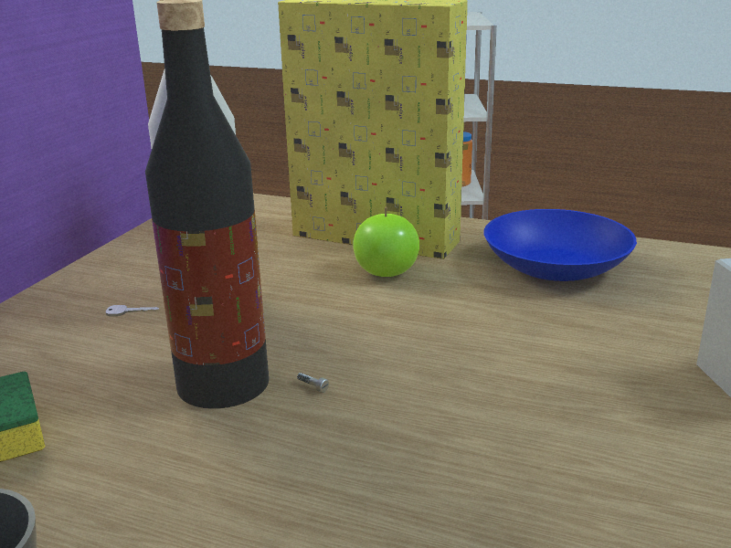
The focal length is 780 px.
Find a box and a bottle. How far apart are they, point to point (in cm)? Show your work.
Box: pixel (375, 115), depth ≈ 83.6 cm
Bottle: pixel (205, 227), depth ≈ 55.3 cm
Gap in the image plane ≈ 18.4 cm
Depth gap = 83.6 - 55.3 = 28.3 cm
Straight-line distance = √(gap in the image plane² + depth gap²) = √(18.4² + 28.3²) = 33.8 cm
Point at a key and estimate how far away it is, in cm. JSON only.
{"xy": [124, 310], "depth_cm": 76.8}
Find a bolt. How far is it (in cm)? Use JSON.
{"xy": [318, 384], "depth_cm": 62.8}
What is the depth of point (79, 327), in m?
0.744
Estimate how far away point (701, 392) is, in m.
0.622
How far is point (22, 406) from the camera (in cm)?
56.8
